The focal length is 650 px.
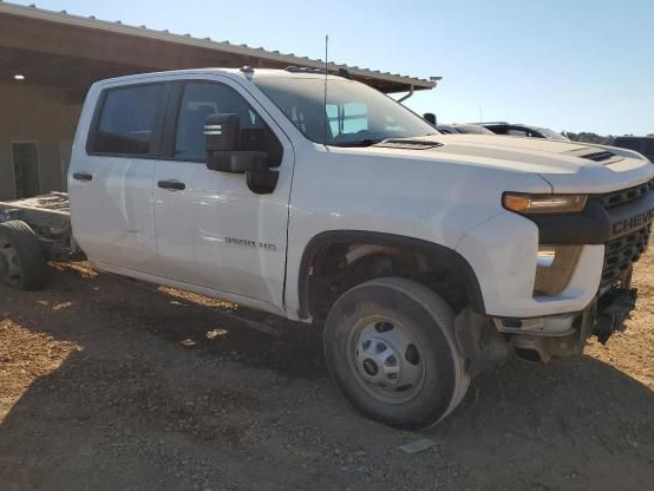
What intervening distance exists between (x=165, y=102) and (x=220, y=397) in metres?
2.09

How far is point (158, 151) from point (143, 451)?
213 centimetres

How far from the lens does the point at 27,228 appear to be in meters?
6.41

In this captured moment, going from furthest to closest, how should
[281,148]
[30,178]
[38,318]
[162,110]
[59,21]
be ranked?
1. [30,178]
2. [59,21]
3. [38,318]
4. [162,110]
5. [281,148]

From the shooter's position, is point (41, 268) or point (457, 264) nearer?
point (457, 264)

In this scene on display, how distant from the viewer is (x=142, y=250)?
472cm

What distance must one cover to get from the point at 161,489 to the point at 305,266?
1396 mm

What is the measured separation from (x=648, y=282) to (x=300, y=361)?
14.3ft

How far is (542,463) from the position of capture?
3.27m

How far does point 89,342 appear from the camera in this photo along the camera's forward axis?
194 inches

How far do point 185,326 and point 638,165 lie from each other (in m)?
3.55

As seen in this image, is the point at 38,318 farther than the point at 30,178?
No

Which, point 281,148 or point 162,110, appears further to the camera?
point 162,110

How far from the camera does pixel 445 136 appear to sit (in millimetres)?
4127

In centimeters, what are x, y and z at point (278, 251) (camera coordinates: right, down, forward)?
(-29, 4, 379)

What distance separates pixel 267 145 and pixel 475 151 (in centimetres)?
121

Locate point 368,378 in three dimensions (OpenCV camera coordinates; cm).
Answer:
(23, 74, 359)

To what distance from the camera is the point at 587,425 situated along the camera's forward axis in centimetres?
369

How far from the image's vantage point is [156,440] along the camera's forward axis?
3.40m

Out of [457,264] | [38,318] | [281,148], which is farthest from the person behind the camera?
[38,318]

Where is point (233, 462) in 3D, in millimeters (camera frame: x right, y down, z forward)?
(-470, 1083, 3208)

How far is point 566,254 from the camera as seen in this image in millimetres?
3113

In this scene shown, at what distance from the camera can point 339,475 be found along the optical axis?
3.11 metres
